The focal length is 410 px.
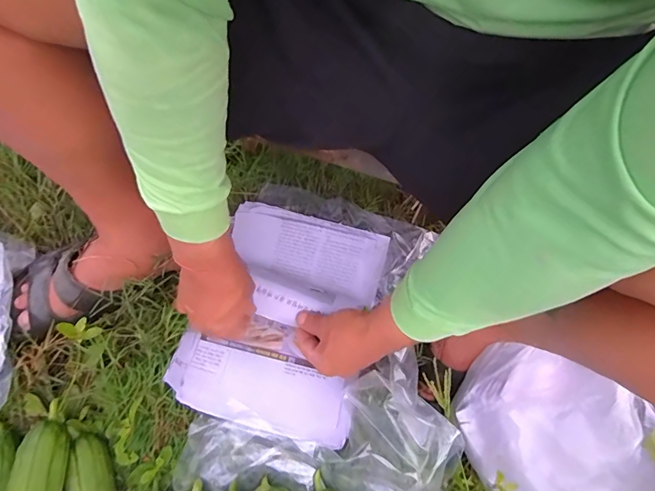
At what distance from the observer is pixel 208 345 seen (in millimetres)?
544

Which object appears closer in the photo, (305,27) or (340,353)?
(305,27)

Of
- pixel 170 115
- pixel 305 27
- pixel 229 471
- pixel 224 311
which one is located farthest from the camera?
pixel 229 471

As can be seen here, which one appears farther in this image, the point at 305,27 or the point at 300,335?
the point at 300,335

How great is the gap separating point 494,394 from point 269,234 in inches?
13.36

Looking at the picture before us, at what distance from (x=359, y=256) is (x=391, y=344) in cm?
19.2

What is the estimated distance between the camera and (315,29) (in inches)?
12.79

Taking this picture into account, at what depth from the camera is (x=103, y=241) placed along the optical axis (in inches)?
19.95

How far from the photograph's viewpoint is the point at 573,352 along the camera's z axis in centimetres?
36.5

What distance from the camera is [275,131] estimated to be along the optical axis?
0.36 meters

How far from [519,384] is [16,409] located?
2.024 ft

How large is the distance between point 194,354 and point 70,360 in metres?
0.16

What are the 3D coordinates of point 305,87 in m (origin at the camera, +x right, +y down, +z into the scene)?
(-0.018, -0.132, 0.345)

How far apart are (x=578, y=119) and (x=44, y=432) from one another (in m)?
0.58

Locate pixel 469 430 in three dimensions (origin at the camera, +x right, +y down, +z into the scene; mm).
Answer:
(164, 214, 478)

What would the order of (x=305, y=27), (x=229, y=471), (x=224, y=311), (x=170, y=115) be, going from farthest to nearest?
(x=229, y=471)
(x=224, y=311)
(x=305, y=27)
(x=170, y=115)

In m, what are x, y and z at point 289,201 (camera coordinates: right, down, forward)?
(-0.053, -0.062, 0.580)

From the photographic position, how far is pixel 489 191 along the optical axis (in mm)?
293

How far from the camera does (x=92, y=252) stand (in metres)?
0.51

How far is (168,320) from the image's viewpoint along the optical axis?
1.695 ft

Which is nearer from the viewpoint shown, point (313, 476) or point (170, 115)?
point (170, 115)

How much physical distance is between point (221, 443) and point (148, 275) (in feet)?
0.76

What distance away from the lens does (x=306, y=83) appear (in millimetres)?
343
